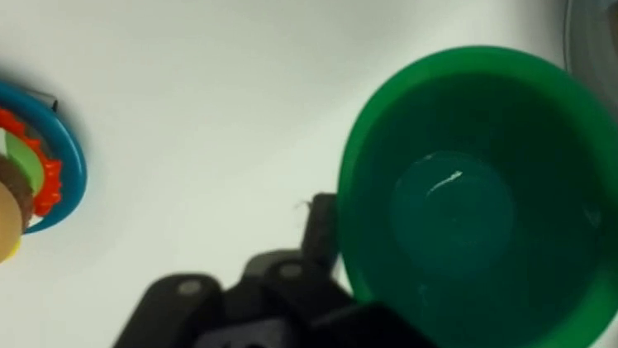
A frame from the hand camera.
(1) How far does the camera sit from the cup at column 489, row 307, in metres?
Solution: Approximately 0.17m
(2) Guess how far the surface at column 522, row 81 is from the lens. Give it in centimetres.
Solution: Approximately 15cm
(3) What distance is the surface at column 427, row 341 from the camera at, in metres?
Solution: Approximately 0.09m
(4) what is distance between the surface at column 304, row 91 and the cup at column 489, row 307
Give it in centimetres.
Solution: Approximately 17cm
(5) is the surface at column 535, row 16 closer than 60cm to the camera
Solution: Yes
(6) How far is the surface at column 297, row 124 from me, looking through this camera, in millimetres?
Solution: Approximately 314mm
